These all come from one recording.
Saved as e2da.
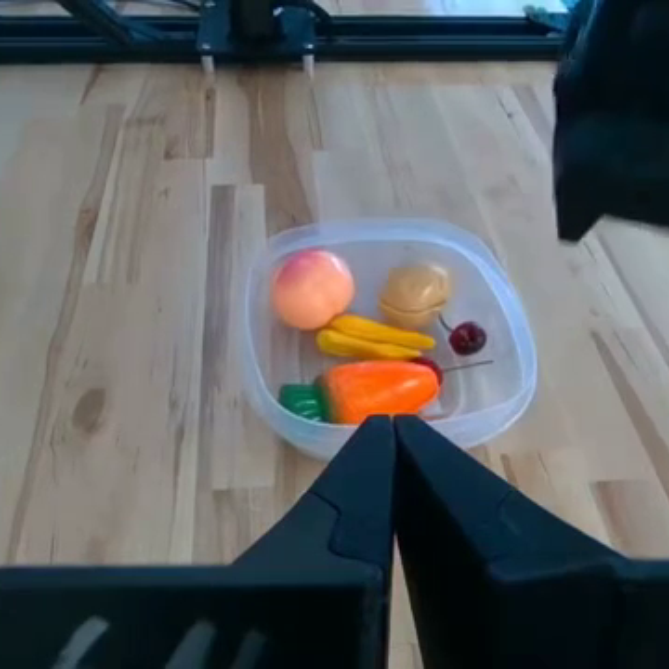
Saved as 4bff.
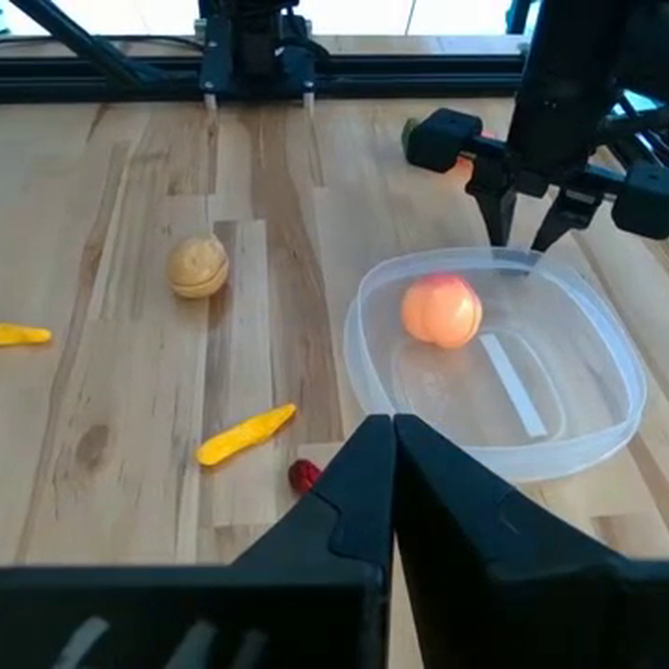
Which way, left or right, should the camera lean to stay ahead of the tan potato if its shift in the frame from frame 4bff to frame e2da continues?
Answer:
right
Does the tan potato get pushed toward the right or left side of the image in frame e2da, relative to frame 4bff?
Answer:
right
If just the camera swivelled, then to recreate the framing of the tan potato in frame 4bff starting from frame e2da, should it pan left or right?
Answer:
right
